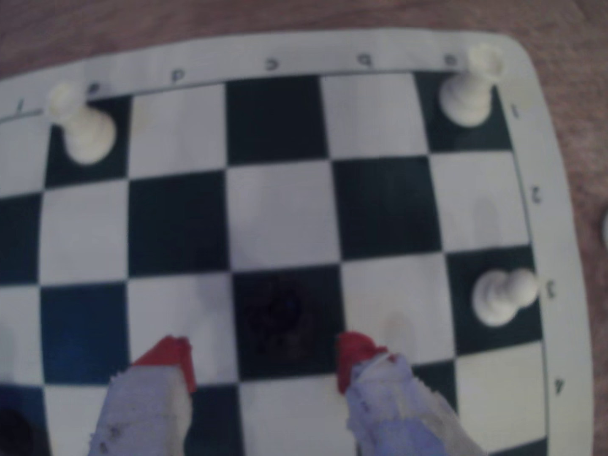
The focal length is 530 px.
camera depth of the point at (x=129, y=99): 19.4 cm
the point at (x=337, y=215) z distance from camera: 18.4 cm
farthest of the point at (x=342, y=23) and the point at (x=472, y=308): The point at (x=342, y=23)
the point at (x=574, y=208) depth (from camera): 18.9 cm
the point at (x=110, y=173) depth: 18.6 cm
